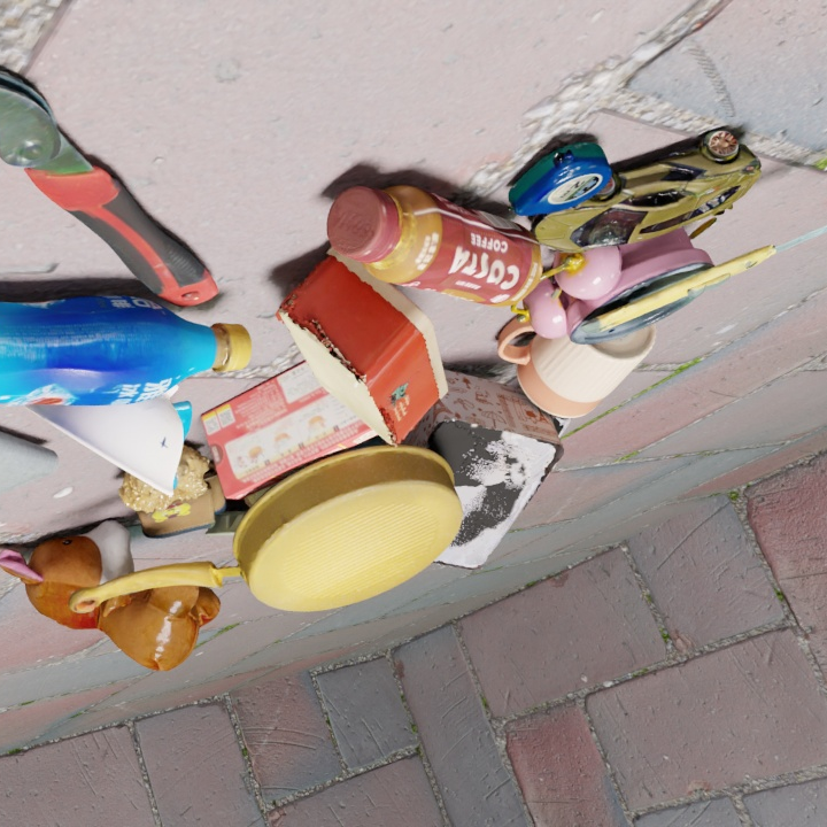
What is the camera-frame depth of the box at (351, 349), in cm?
71.5
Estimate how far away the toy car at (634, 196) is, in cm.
71.3
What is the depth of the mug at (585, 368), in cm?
91.2
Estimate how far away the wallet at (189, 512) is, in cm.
102.8
